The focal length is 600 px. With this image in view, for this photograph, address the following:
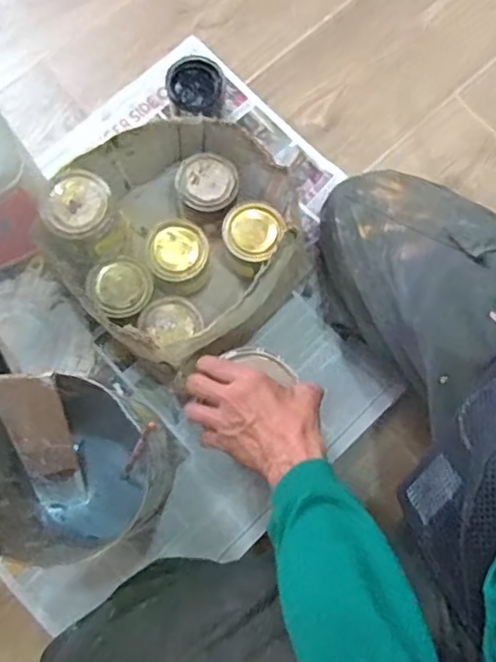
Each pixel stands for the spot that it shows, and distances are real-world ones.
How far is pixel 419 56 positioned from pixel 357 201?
1.099 ft

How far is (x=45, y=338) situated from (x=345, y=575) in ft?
1.61

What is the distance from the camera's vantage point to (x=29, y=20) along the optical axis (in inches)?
33.70

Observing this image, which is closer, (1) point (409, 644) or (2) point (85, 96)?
(1) point (409, 644)

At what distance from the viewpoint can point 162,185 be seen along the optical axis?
77.3 cm

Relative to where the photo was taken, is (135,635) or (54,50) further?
(54,50)

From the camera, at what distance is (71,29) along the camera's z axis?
2.793ft

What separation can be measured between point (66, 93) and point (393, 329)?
22.62 inches

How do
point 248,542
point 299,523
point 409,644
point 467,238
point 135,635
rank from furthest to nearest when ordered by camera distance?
point 248,542
point 467,238
point 135,635
point 299,523
point 409,644

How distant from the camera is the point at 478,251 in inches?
20.19

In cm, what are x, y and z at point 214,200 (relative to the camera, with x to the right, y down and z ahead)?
(-3.7, -15.2, 69.7)

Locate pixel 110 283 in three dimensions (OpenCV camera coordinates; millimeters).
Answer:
(-152, -53, 670)

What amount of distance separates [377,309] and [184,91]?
35.9cm

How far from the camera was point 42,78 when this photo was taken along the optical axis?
845 millimetres

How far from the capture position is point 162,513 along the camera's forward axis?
70.3 centimetres

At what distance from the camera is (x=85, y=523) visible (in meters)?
0.69

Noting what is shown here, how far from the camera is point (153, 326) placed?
66.5 centimetres

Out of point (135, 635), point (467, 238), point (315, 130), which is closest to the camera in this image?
point (135, 635)

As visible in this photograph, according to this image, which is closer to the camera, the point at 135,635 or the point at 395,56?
the point at 135,635

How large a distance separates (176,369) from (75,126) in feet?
1.27

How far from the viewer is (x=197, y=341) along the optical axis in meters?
0.65

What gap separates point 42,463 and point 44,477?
0.03 meters

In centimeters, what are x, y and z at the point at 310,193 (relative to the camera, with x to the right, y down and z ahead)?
(8.3, -18.0, 78.4)
